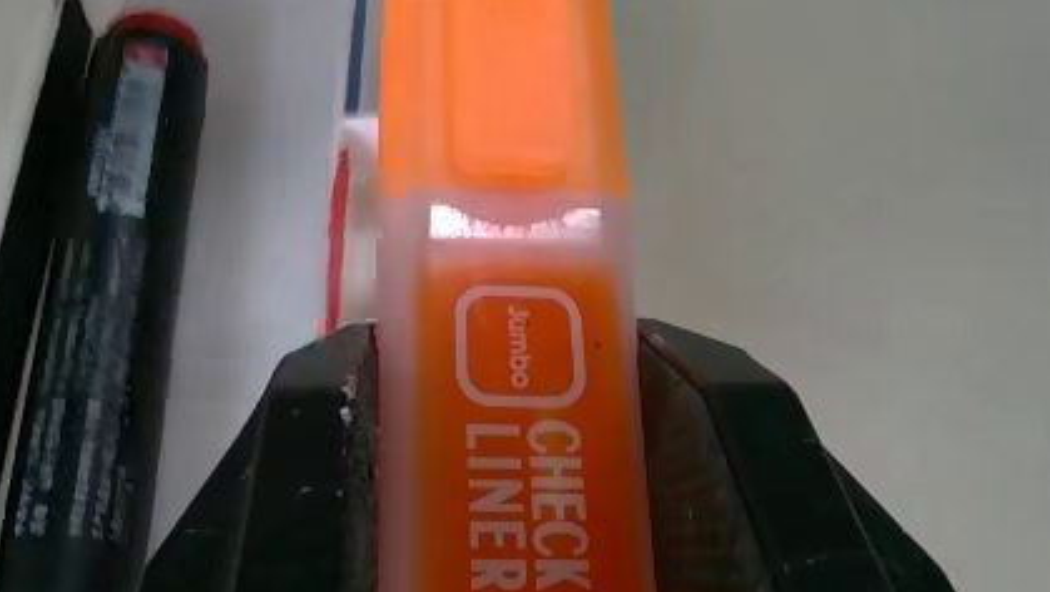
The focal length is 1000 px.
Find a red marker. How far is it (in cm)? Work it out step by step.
Pixel: (73, 535)
Edge pixels: (19, 441), (157, 462)
Apparent size = sqrt((157 - 19)^2 + (462 - 441)^2) = 140 px
Physical size: about 1.8 cm
Depth = focal length * physical size / apparent size = 1000 * 1.8 / 140 = 12.9 cm
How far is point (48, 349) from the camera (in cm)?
13.2
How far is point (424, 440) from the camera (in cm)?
8.9
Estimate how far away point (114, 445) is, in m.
0.125
